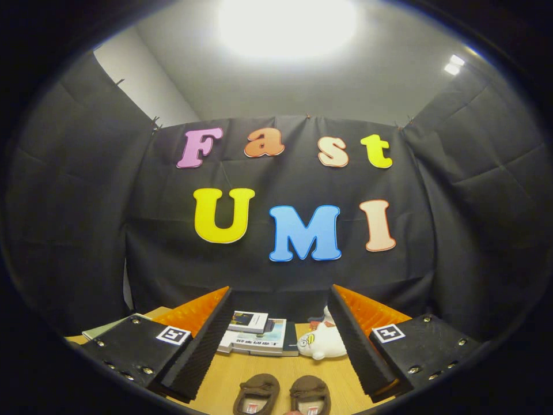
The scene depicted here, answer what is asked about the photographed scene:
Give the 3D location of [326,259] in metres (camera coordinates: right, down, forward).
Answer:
(0.236, 0.276, 0.835)

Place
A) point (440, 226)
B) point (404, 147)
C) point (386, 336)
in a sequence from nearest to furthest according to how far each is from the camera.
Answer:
1. point (386, 336)
2. point (440, 226)
3. point (404, 147)

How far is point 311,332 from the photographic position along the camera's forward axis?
465mm

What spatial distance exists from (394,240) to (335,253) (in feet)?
1.047

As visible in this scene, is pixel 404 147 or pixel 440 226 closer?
pixel 440 226

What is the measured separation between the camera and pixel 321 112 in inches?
90.59

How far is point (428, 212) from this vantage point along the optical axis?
30.82 inches

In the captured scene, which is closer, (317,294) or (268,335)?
(268,335)

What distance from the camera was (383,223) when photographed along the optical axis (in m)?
0.834

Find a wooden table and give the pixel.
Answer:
(231, 377)

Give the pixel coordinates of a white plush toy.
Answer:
(321, 341)

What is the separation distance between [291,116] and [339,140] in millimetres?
369

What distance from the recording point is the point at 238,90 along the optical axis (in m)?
2.047

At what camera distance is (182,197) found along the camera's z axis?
976 millimetres

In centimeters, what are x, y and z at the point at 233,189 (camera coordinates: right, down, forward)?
(-22.5, -10.7, 97.1)

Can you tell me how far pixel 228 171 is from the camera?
1.017 meters

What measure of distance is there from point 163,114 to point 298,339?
258.2 cm

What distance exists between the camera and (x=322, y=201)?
35.94 inches

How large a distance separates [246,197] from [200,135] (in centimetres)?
61.8
